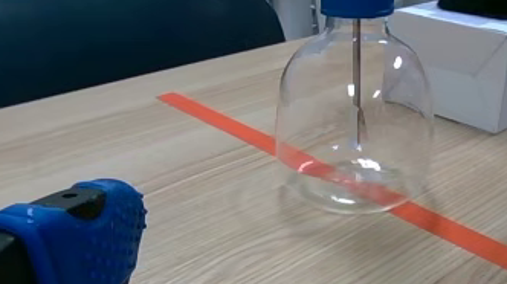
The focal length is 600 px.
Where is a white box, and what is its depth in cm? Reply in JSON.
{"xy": [495, 71], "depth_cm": 43.7}
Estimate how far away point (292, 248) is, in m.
0.321
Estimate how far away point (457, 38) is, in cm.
45.1
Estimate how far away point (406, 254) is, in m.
0.318
